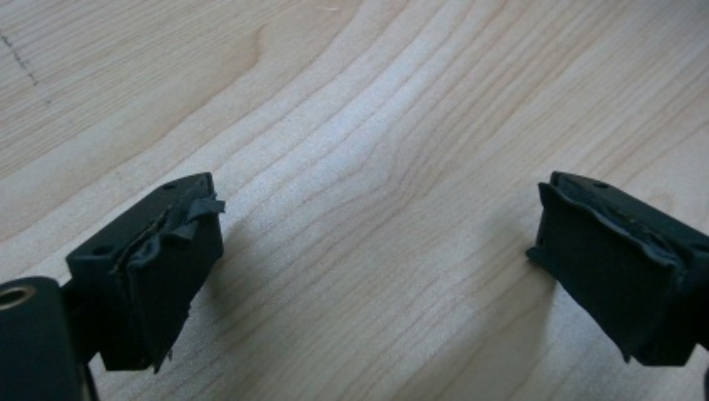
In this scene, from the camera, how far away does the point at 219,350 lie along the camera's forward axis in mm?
87

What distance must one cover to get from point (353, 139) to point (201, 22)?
0.074 meters

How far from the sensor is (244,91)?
118 millimetres

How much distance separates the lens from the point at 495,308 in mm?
92

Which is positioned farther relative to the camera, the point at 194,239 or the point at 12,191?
the point at 12,191

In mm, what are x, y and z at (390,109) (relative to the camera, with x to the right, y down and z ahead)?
(11, -29, 116)

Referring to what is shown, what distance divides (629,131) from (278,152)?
0.110 m

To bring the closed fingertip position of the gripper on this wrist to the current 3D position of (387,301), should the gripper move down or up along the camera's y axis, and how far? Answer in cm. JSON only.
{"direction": "down", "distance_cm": 2.4}

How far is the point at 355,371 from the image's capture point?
3.37 inches

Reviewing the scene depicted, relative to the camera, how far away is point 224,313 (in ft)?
0.298

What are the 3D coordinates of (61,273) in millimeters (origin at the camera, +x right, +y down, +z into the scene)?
(-77, 19, 94)

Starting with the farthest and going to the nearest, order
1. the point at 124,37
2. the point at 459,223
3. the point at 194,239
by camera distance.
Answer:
the point at 124,37 → the point at 459,223 → the point at 194,239

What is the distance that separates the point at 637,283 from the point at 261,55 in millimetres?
121

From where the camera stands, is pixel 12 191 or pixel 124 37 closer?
pixel 12 191

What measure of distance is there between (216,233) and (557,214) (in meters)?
0.078

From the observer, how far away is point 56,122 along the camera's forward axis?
113 millimetres

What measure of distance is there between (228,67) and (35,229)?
0.241 ft

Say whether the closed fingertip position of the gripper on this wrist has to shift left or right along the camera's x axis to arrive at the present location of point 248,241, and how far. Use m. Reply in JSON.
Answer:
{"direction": "left", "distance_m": 0.039}

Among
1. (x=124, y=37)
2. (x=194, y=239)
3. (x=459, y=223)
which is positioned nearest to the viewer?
(x=194, y=239)

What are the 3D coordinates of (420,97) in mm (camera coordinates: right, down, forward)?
(22, -34, 118)

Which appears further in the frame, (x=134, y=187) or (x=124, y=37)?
(x=124, y=37)

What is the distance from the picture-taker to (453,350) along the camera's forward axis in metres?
0.088

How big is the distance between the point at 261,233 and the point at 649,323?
86 mm

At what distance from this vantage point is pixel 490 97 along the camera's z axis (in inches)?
4.66

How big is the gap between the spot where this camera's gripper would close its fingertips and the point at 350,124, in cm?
2.8

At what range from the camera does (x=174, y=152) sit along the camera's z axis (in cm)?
10.9

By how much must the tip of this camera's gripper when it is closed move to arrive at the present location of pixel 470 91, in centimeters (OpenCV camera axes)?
(2.8, -3.8, 0.8)
